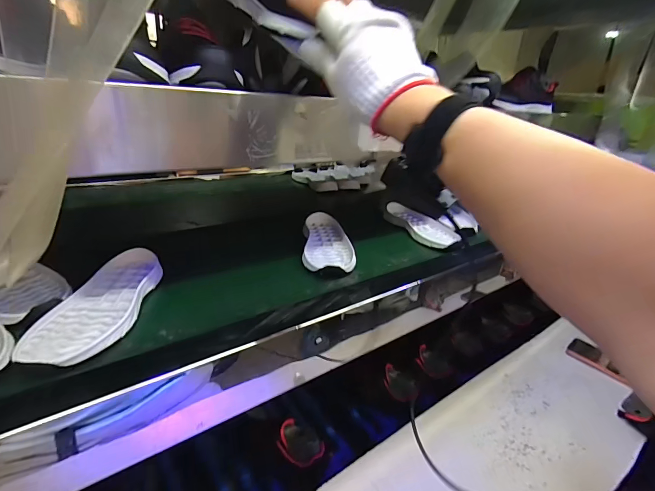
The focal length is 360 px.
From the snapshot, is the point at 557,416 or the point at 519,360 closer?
the point at 557,416

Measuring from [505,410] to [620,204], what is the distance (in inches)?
24.67

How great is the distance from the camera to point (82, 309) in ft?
1.266

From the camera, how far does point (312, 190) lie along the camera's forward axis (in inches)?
37.62

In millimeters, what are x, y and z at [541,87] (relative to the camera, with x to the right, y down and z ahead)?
(504, -371, 835)

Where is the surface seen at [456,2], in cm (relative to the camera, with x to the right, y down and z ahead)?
(16.1, -30.3, 44.2)

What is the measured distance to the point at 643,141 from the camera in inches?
35.80

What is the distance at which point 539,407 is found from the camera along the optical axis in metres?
0.704

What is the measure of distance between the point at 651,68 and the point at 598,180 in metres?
1.045

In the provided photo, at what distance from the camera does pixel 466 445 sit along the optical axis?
0.606 metres

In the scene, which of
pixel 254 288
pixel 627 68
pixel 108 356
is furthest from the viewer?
pixel 627 68

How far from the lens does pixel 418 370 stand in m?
0.764

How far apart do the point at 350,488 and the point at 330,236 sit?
0.391 m

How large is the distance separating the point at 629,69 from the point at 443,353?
90.2 centimetres

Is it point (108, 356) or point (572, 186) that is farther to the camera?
point (108, 356)

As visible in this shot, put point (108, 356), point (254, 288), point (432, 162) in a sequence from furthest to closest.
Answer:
point (254, 288) > point (108, 356) > point (432, 162)

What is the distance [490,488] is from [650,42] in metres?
1.096

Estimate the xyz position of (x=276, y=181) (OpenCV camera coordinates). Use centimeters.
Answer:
(-14.5, -18.1, 100.4)

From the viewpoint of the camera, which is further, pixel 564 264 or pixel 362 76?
pixel 362 76

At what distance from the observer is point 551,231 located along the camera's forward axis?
22.8 cm

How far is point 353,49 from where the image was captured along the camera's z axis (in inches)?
11.62

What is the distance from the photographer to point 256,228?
0.667 metres

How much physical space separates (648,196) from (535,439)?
0.612 meters
